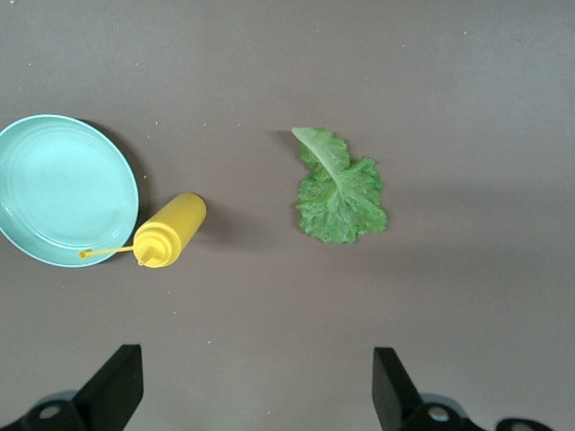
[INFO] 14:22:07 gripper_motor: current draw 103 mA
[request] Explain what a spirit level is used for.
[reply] A spirit level is used to check whether a surface is perfectly horizontal or vertical.
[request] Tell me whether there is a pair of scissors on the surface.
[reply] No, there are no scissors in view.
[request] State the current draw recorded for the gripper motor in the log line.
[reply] The gripper motor's current draw was 103 mA.
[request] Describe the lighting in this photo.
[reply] Fairly even, with soft shadows
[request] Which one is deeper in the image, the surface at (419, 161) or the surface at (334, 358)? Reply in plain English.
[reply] That would be the surface at (334, 358).
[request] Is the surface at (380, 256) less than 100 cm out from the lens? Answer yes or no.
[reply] yes
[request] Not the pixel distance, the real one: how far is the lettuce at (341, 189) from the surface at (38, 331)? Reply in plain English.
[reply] My estimate is 49.1 cm.
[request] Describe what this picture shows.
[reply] A turquoise plate, a yellow squeeze bottle and a green leaf lie on a plain greyish-brown surface, with two black gripper fingers at the bottom edge.
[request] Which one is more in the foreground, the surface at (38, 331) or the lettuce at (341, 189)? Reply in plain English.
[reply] The nearer one is the lettuce at (341, 189).
